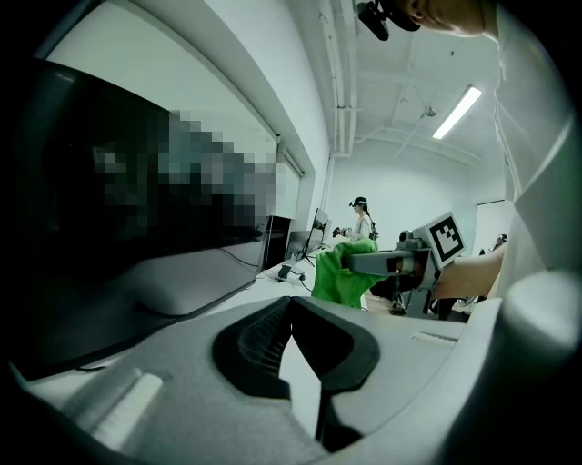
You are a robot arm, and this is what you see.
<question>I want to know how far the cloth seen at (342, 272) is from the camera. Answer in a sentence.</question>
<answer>From the lens, the cloth seen at (342, 272) is about 20.1 cm away.</answer>
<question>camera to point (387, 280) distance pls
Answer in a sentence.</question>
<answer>From the lens, point (387, 280) is about 19.9 cm away.</answer>
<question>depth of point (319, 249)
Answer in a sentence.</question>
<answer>The range from the camera to point (319, 249) is 181.0 cm.</answer>
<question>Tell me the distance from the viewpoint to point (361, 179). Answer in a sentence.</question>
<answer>The estimated depth of point (361, 179) from the camera is 270.0 cm.</answer>
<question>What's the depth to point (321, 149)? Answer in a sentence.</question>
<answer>From the viewpoint of this photo, point (321, 149) is 190.7 cm away.</answer>
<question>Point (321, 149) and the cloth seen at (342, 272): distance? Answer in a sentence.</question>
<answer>distance from point (321, 149) to the cloth seen at (342, 272) is roughly 218.5 cm</answer>
